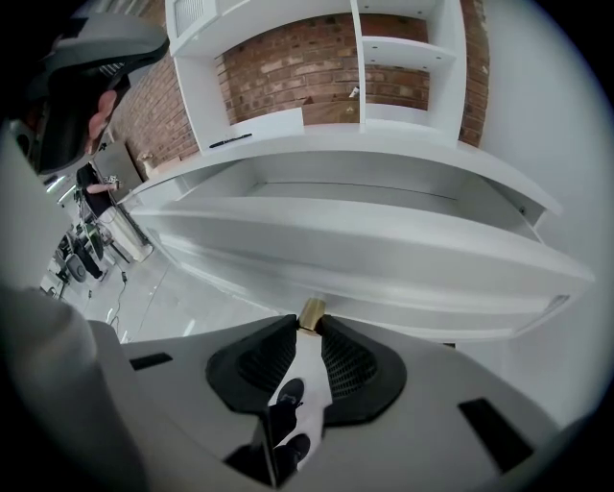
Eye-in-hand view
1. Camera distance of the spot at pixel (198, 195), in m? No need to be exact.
0.23
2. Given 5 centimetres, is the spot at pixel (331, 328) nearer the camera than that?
no
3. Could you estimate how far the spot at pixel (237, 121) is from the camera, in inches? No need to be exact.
26
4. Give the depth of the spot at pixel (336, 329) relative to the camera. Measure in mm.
83
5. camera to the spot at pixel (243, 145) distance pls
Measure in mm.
134
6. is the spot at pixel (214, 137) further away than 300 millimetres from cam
yes
